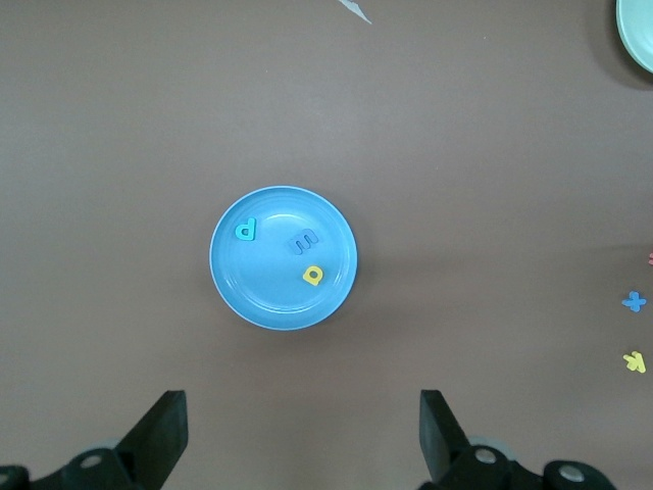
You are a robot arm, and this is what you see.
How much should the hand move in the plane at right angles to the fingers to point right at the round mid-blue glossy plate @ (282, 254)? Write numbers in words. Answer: Six centimetres left, two centimetres up
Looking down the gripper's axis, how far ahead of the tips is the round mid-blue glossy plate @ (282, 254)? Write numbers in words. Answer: Thirty-nine centimetres
